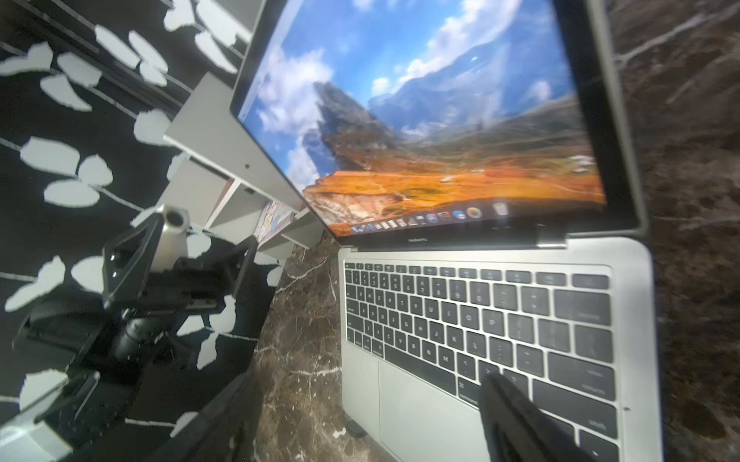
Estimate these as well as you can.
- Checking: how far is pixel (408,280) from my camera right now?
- 26.0 cm.
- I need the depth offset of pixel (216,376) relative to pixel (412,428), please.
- 45.3 cm.
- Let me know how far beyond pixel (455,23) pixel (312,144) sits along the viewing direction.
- 12.6 cm.
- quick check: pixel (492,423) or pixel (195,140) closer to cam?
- Pixel (492,423).
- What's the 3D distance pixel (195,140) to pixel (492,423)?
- 50.8 cm.
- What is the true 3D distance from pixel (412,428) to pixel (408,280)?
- 13.7 cm.
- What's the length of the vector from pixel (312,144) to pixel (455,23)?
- 15.6 cm.
